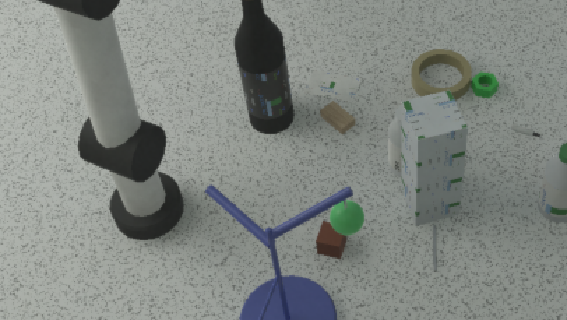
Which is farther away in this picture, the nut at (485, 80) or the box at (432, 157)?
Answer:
The nut is the farther one.
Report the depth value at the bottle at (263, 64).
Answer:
Maybe 1.33 metres.
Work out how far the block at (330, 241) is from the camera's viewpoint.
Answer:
Its depth is about 1.30 metres.
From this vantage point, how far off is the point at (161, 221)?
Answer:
That's 1.35 metres.
